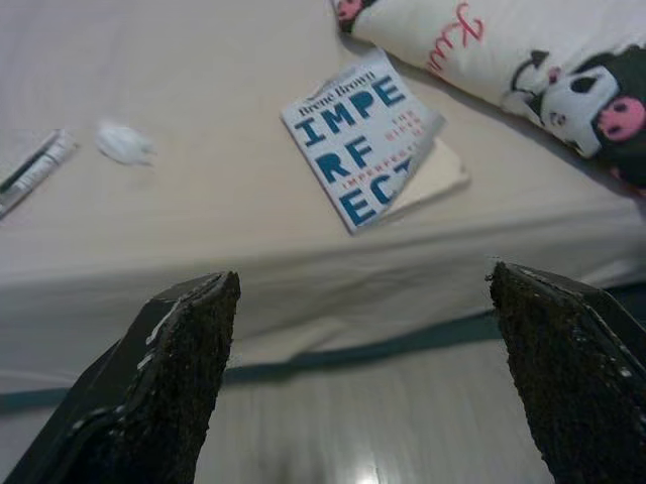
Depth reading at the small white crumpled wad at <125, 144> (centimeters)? I'd say 54cm.
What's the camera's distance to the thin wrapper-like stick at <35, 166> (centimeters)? About 53cm.
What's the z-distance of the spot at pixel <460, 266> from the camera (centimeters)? That's 49cm.
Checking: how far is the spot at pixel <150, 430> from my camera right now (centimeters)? 6cm.
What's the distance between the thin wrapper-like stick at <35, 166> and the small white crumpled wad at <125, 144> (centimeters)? That's roughly 11cm.
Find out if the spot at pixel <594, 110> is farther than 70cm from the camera No
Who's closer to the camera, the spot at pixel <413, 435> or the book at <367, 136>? the book at <367, 136>
